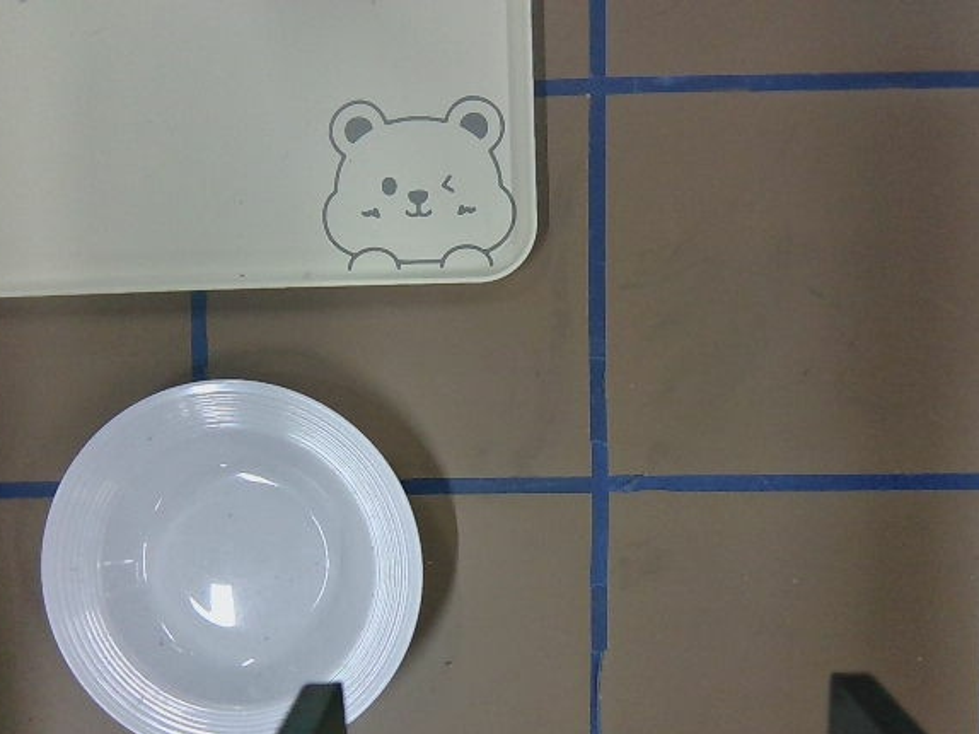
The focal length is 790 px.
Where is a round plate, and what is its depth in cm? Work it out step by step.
Pixel: (234, 553)
Opposite edges: (56, 639), (404, 494)
Span in the image = √((404 - 56)² + (639 - 494)²) = 377 px
Actual span ≈ 22.2 cm
Depth = focal length · actual span / span in the image = 790 · 22.2 / 377 = 46.5 cm
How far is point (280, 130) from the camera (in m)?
0.48
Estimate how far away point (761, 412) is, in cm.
47.6
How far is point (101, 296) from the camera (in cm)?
48.7
